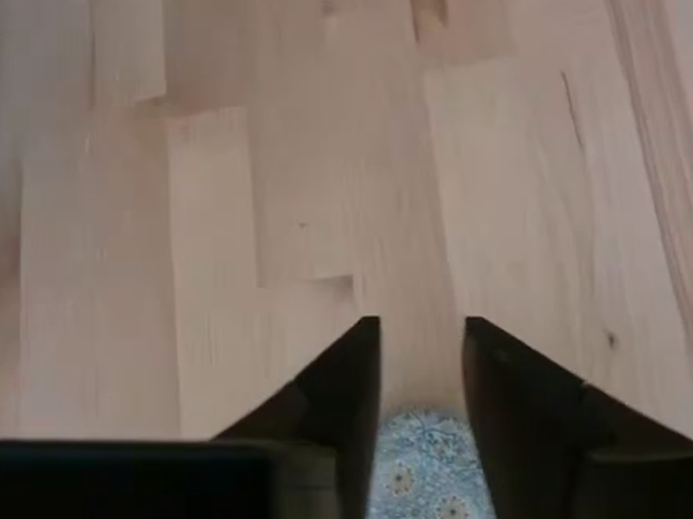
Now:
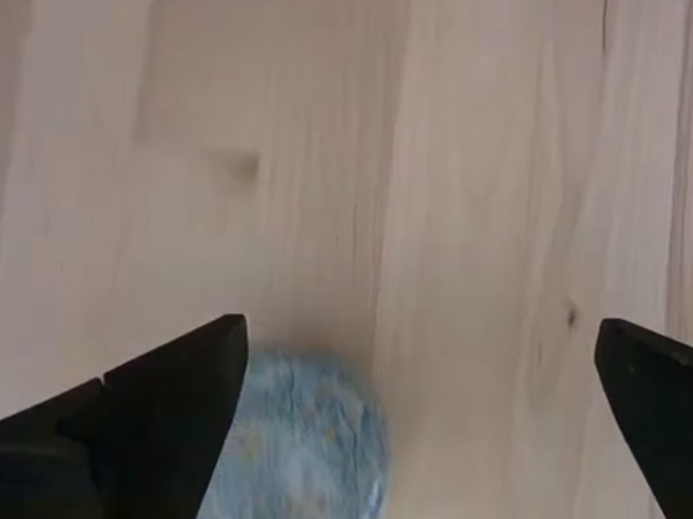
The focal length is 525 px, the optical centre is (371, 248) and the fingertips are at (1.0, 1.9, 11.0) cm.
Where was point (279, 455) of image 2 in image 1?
[426, 483]
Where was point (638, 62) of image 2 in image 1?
[607, 147]
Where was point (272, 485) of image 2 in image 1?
[426, 505]
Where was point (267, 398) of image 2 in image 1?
[409, 444]
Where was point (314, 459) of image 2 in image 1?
[451, 480]
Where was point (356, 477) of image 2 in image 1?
[484, 487]
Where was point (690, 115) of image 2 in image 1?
[656, 173]
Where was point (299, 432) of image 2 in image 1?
[437, 463]
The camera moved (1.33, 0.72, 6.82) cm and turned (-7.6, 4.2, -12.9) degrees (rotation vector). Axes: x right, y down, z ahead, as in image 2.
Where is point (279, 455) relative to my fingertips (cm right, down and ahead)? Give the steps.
Same point in image 1: (426, 483)
Lens distortion: small
With the camera's turn undone = (426, 483) rotated by (7.6, -4.2, 12.9) degrees = (342, 406)
Parallax in x = 342 - 279 = 63 px
Pixels from centre = 342 - 371 = -29 px
Depth = (focal length · move right - pixels from centre · move ahead) / parallax = (525 · 1.33 - (-29) · 6.82) / 63 = (698.25 - (-197.78)) / 63 = 896.03 / 63 = 14.2 cm
Right of the camera = (x - centre x) · depth / focal length = (279 - 371) · 14.2 / 525 = -2.5 cm
Down from the camera = (y - centre y) · depth / focal length = (455 - 248) · 14.2 / 525 = 5.6 cm
From the fingertips = (right, down, depth) - fingertips = (-2.5, 5.6, 14.2) - (1.0, 1.9, 11.0) = (-3.5, 3.7, 3.2) cm
Would the fingertips close on that exact spot? no
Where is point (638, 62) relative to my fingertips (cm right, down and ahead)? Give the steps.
Same point in image 1: (607, 147)
Lens distortion: small
With the camera's turn undone = (607, 147) rotated by (7.6, -4.2, 12.9) degrees = (592, 129)
Parallax in y = 129 - 62 = 67 px
Pixels from centre = 129 - 248 = -119 px
Depth = (focal length · move down - pixels from centre · move ahead) / parallax = (525 · 0.72 - (-119) · 6.82) / 67 = (378 - (-811.58)) / 67 = 1189.58 / 67 = 17.8 cm
Right of the camera ≈ 9.2 cm
Down from the camera ≈ -6.4 cm
From the fingertips = (right, down, depth) - fingertips = (9.2, -6.4, 17.8) - (1.0, 1.9, 11.0) = (8.2, -8.3, 6.8) cm
Would the fingertips close on that exact spot? no
